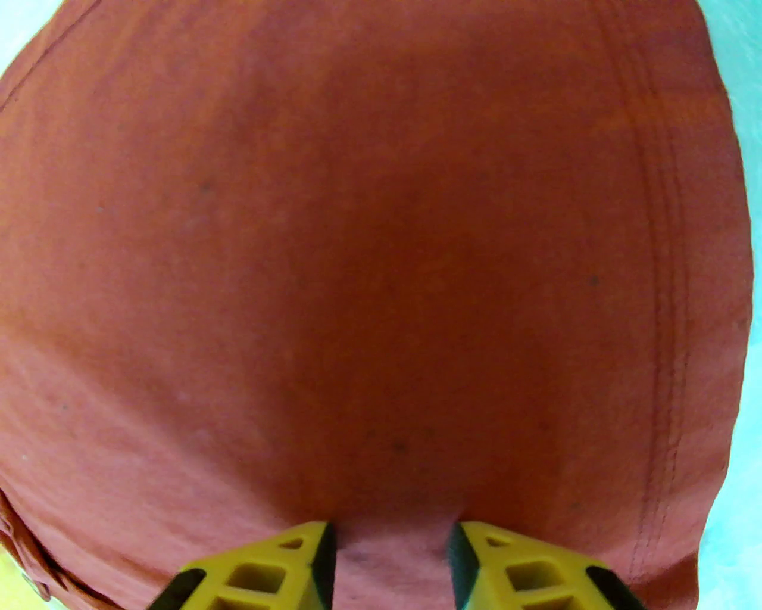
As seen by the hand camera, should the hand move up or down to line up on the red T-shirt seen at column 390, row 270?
Up

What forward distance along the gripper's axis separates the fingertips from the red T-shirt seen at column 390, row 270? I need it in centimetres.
Around 0.7 centimetres

